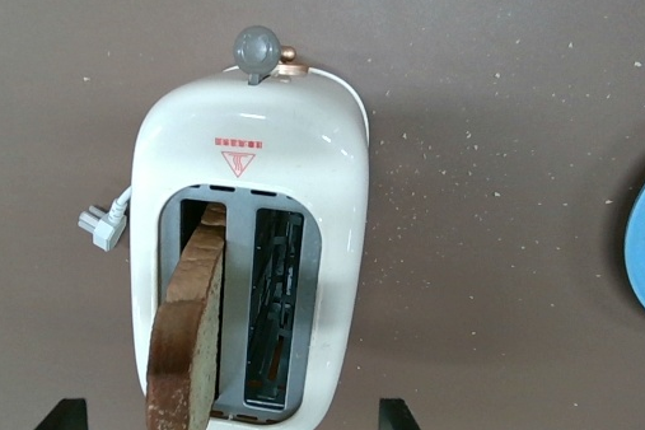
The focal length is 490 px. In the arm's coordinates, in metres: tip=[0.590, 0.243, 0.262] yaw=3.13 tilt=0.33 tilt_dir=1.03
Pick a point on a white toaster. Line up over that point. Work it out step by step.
White toaster: pixel (256, 241)
Spot straight below the gripper: (284, 253)
Error right in the image ~ -0.014 m
Error up in the image ~ 0.011 m
Image right, in the arm's axes = (cos(yaw), sin(yaw)) = (cos(3.13), sin(3.13)) = (-1.000, 0.012)
Image up, in the arm's axes = (-sin(yaw), cos(yaw)) = (-0.012, -1.000)
Move = error right * image right + error up * image up = -0.014 * (-1.000, 0.012) + 0.011 * (-0.012, -1.000) = (0.014, -0.011) m
New position = tip + move = (0.590, 0.243) + (0.014, -0.011) = (0.604, 0.232) m
Distance to move = sqrt(0.014**2 + (-0.011)**2) = 0.018 m
Lined up before the move (within 0.02 m)? 0.018 < 0.02, so yes
